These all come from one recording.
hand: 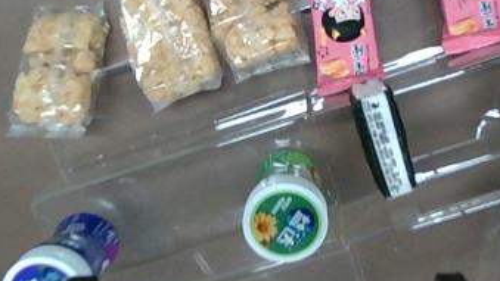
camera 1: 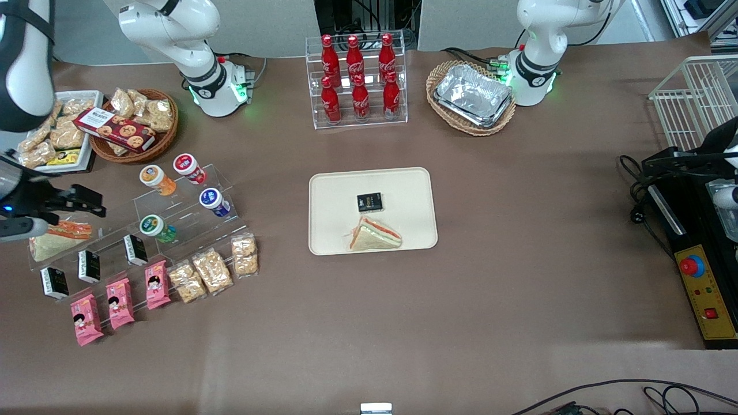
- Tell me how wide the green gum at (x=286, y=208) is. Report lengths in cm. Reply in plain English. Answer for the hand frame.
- The green gum at (x=286, y=208) measures 5.2cm across.
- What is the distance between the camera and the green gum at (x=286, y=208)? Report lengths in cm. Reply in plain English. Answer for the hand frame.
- From where the picture was taken, the green gum at (x=286, y=208) is about 36.4cm away.
